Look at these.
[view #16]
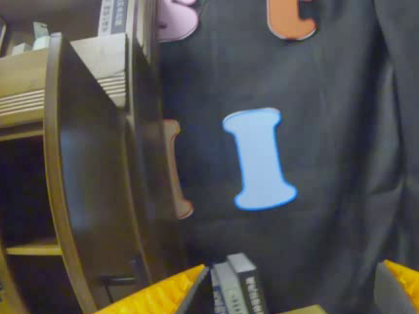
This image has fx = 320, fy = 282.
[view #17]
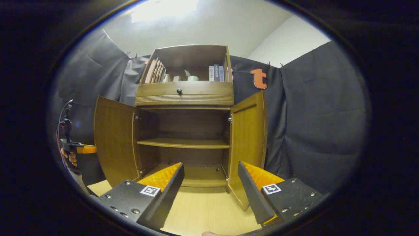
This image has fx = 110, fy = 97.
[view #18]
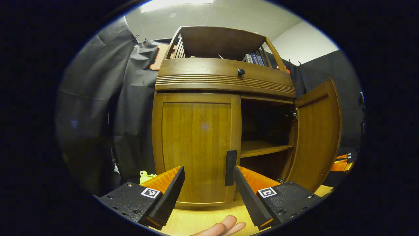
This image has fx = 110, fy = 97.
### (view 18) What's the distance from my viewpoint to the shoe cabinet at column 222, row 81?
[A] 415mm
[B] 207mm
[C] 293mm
[C] 293mm

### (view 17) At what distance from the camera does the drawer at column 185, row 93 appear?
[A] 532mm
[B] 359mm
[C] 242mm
[A] 532mm

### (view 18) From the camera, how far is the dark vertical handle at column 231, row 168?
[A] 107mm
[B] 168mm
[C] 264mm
[C] 264mm

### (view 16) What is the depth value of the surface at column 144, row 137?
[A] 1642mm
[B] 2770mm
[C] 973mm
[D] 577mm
[D] 577mm

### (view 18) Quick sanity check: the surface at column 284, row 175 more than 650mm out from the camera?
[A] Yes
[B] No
[B] No

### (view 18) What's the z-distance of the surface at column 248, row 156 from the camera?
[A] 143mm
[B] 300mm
[B] 300mm

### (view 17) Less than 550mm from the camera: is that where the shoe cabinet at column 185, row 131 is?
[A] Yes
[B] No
[B] No

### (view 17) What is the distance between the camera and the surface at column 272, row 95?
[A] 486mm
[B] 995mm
[B] 995mm

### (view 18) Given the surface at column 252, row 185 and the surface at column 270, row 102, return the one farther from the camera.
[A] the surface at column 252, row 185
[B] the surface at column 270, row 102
[B] the surface at column 270, row 102

